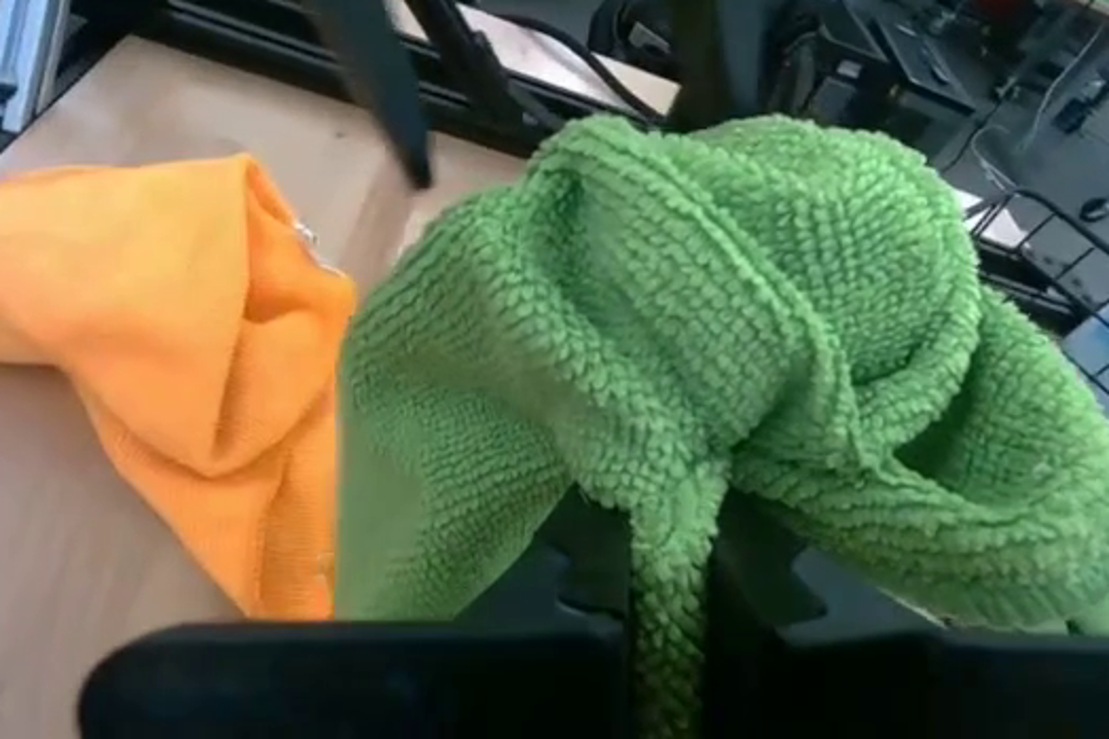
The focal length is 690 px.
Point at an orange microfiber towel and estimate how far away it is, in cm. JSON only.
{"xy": [144, 282], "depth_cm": 24.5}
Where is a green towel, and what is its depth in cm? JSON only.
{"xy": [684, 322], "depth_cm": 8.6}
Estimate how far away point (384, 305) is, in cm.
10.7
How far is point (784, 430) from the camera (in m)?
0.090
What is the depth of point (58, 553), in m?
0.226
